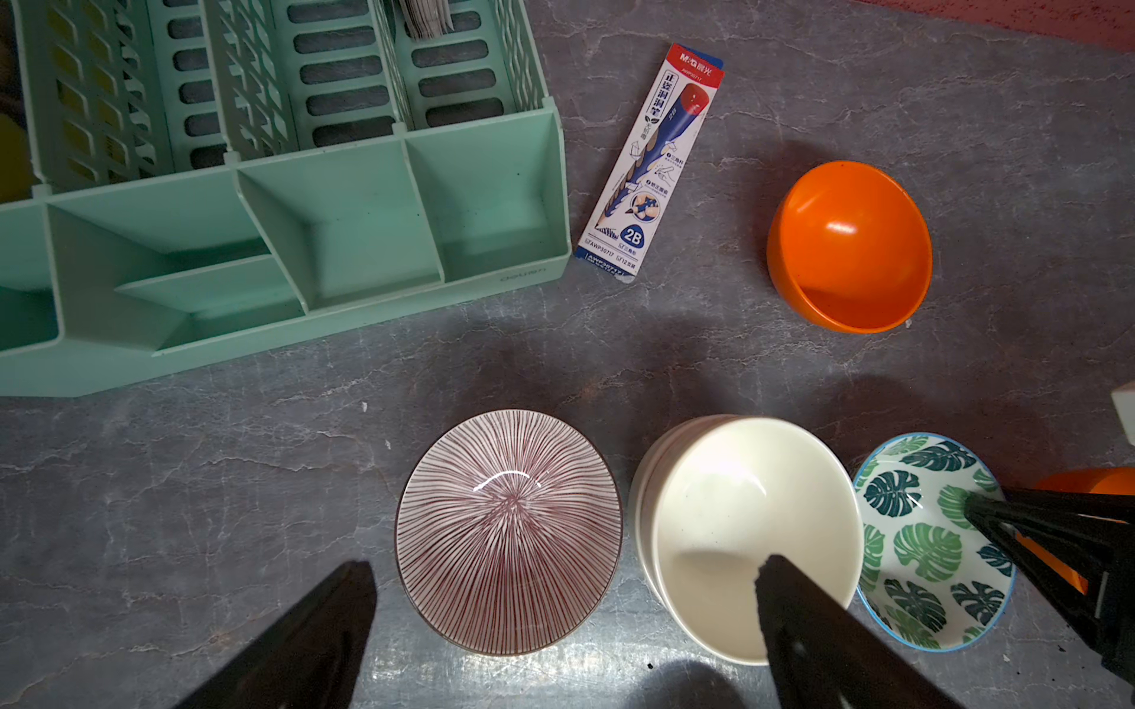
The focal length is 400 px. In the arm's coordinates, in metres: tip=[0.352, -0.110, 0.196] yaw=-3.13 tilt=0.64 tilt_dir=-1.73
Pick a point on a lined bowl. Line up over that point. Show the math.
Lined bowl: at (509, 527)
Going straight down, the gripper lands at: (531, 480)
Offset right in the picture ≈ -0.013 m
Offset up in the picture ≈ -0.026 m
Picture right, in the arm's axes = (cos(yaw), sin(yaw)) = (cos(-3.13), sin(-3.13)) = (-1.000, -0.012)
Picture up, in the arm's axes = (-sin(yaw), cos(yaw)) = (0.012, -1.000)
Move = offset right × picture right + offset up × picture up = -0.013 × (-1.000, -0.012) + (-0.026) × (0.012, -1.000) = (0.013, 0.026) m
Goal = tip + move = (0.352, -0.110) + (0.013, 0.026) = (0.365, -0.084) m
Length of the move = √(0.013² + 0.026²) = 0.029 m
Lined up before the move (within 0.02 m)? 0.029 ≥ 0.02, so no
